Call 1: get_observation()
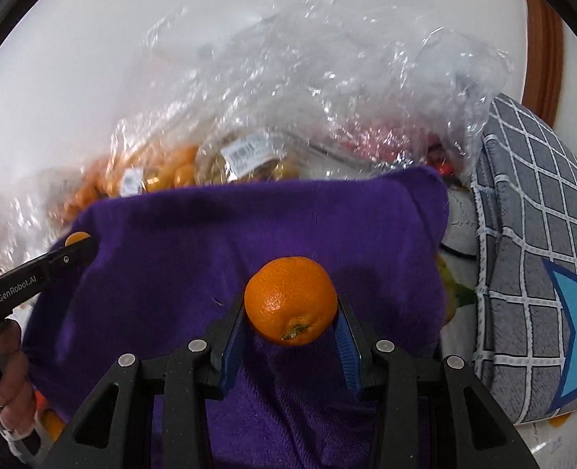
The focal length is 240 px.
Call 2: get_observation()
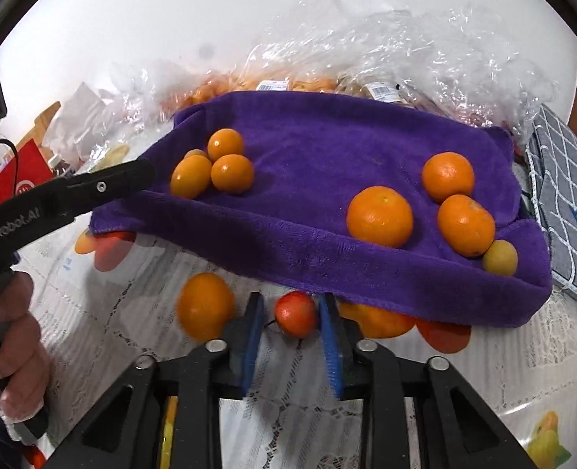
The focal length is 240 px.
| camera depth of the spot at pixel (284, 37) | 29.5 centimetres |
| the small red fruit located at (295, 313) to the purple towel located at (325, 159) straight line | 14.9 centimetres |
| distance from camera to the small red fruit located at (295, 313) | 10.6 centimetres |
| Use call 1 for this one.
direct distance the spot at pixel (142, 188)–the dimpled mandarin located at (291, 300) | 23.2 centimetres |
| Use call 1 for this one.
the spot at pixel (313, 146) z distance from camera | 20.7 centimetres |
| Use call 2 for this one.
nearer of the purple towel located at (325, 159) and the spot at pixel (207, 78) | the purple towel located at (325, 159) |
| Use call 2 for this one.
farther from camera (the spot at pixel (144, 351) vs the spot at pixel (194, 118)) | the spot at pixel (194, 118) |
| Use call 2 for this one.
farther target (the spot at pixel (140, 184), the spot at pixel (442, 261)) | the spot at pixel (140, 184) |
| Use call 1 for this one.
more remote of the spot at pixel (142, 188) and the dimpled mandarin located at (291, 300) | the spot at pixel (142, 188) |
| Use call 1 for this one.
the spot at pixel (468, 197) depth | 18.9 centimetres |
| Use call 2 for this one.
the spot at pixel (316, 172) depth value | 19.7 centimetres |
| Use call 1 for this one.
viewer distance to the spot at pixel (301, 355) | 12.2 centimetres |
